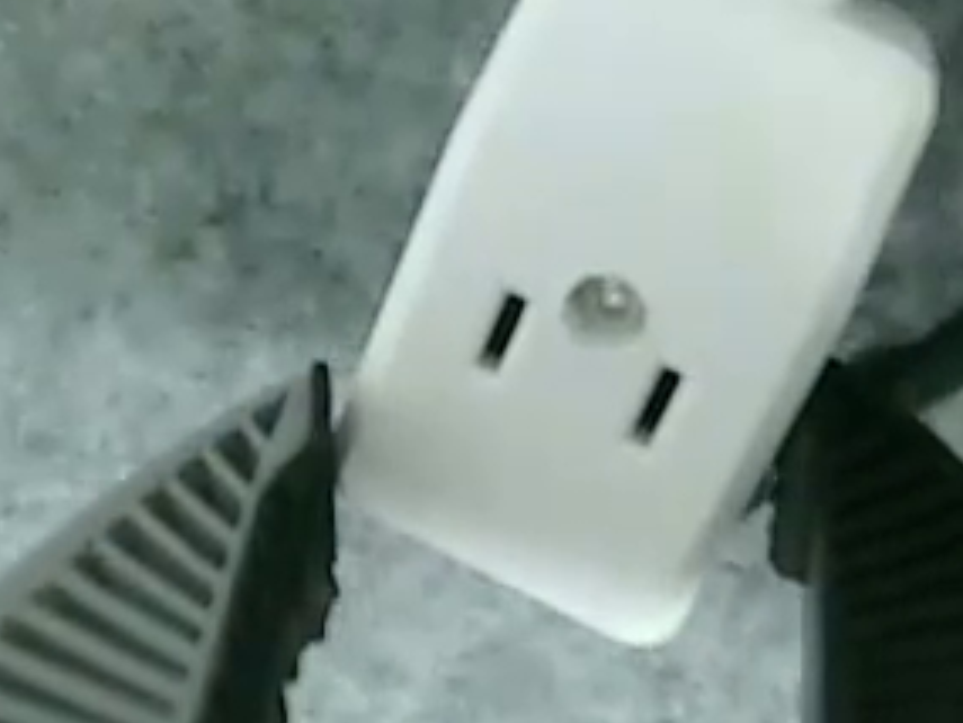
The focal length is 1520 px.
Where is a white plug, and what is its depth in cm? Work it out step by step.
Location: (687, 140)
Endpoints: (456, 123), (843, 316)
Span in pixels = √((843 − 456)² + (316 − 123)²) = 432 px
Physical span ≈ 3.0 cm
Depth = focal length × physical span / span in pixels = 1520 × 3.0 / 432 = 10.6 cm
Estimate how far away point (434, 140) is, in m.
0.125
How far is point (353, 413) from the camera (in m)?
0.117
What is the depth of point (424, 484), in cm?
11.6
